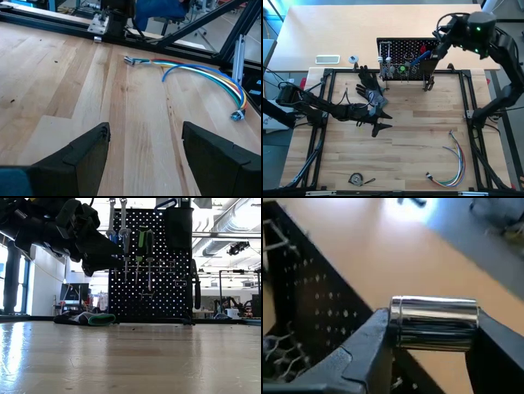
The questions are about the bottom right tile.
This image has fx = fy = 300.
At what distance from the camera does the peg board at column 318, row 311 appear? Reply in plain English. The peg board at column 318, row 311 appears at a camera distance of 30.9 centimeters.
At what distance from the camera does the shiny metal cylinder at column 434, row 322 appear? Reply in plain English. The shiny metal cylinder at column 434, row 322 appears at a camera distance of 9.0 centimeters.
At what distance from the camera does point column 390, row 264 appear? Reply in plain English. Point column 390, row 264 appears at a camera distance of 99.8 centimeters.
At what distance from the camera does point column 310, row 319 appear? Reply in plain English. Point column 310, row 319 appears at a camera distance of 33.7 centimeters.
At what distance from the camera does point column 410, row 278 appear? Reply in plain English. Point column 410, row 278 appears at a camera distance of 96.8 centimeters.
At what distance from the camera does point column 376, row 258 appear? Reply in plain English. Point column 376, row 258 appears at a camera distance of 100.6 centimeters.
